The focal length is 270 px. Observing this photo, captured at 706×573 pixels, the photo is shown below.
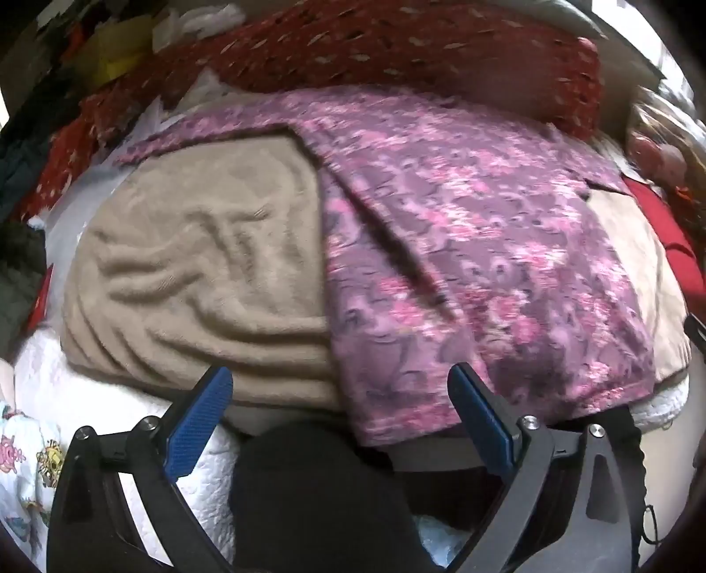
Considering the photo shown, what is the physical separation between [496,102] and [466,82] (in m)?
0.094

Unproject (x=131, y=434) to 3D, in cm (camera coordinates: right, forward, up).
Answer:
(-6.4, 5.5, -4.4)

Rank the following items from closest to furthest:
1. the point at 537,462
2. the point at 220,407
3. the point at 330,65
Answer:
the point at 537,462
the point at 220,407
the point at 330,65

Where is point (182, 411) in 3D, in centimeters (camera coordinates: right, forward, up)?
(-5.3, 7.2, -4.0)

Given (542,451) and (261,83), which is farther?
(261,83)

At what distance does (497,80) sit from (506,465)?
0.760 metres

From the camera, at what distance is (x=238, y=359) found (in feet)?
0.550

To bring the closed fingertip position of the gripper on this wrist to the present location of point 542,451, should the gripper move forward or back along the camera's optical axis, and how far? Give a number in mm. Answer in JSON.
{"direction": "back", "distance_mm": 81}

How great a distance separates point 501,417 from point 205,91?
35.75 inches

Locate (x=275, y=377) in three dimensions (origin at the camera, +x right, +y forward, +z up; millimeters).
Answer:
(-44, 171, -59)

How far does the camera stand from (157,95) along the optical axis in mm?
583

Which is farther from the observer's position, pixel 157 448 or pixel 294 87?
pixel 294 87

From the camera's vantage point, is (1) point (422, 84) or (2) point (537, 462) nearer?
(2) point (537, 462)

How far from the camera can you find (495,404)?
0.076 m

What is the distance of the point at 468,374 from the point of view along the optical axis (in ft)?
0.313

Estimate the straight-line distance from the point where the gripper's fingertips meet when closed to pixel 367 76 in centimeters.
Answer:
69.4

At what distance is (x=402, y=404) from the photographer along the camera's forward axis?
0.141 m

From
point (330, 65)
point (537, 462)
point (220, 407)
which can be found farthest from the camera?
point (330, 65)

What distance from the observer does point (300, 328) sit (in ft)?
0.558

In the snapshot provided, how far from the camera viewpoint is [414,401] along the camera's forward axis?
139 mm

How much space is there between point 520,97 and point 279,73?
636mm

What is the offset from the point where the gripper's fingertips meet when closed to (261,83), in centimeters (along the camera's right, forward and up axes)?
(-22.3, 43.7, 60.5)

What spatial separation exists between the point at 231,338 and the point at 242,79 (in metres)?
0.760

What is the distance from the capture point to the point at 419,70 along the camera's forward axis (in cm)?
48.0

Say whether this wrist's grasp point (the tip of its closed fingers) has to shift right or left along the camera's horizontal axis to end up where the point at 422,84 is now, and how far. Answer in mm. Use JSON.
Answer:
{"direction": "right", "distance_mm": 197}

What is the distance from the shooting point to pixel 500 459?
0.059m
